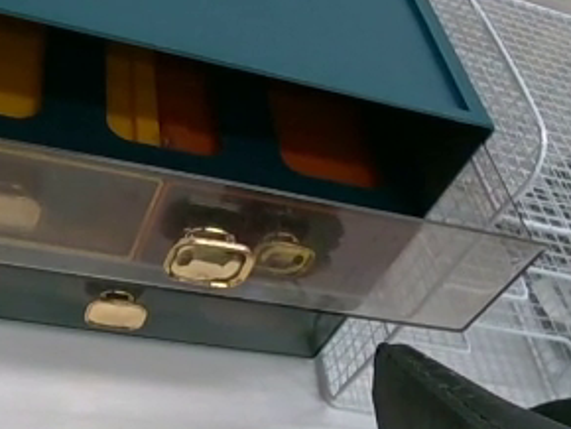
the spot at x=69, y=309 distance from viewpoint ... 49 centimeters
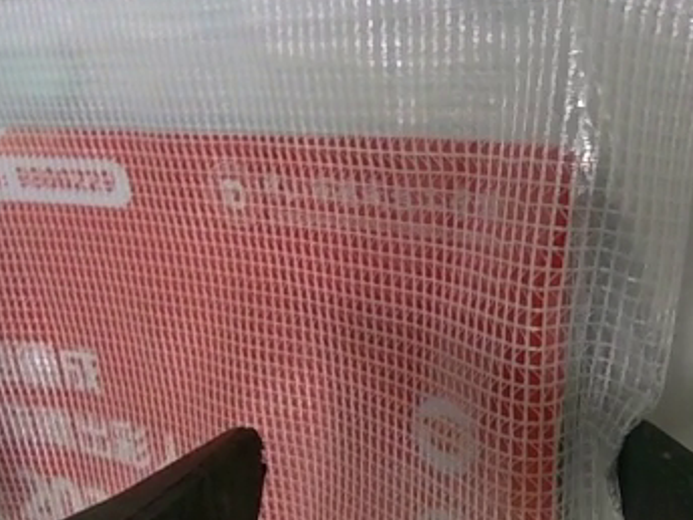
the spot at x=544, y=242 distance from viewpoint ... 14 centimeters
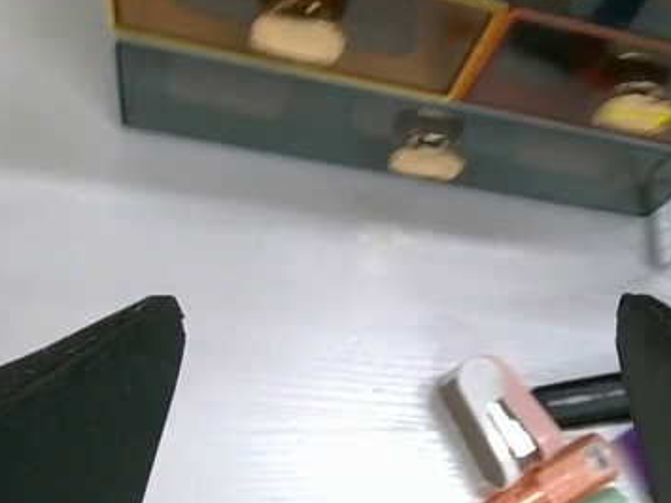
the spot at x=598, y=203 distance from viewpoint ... 45 centimeters
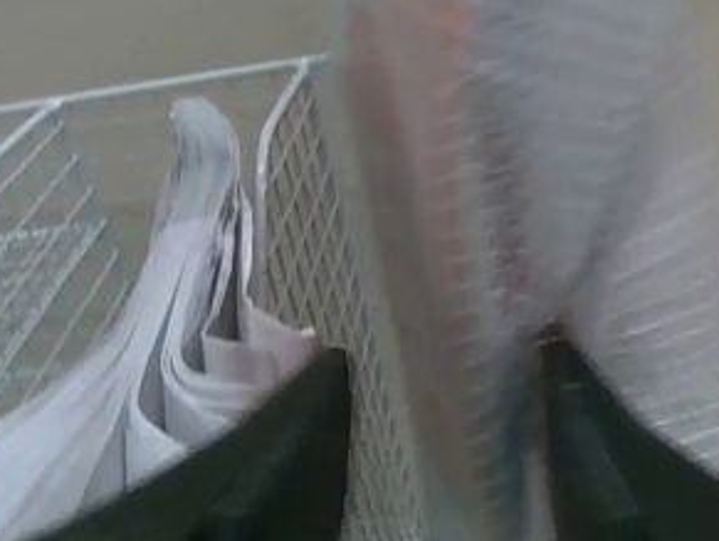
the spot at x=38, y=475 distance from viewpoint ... 15 centimeters
